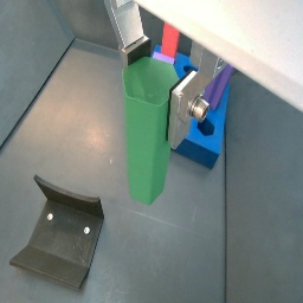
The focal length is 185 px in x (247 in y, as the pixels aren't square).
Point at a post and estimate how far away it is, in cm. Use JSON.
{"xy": [148, 154], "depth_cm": 13.7}
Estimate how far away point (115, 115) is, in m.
0.491
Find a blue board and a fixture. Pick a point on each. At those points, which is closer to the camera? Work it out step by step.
Blue board: pixel (201, 148), depth ≈ 41.7 cm
Fixture: pixel (59, 231), depth ≈ 34.9 cm
Compare the depths: 34.9 < 41.7
Answer: fixture
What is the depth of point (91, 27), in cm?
58.3
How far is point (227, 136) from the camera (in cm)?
48.1
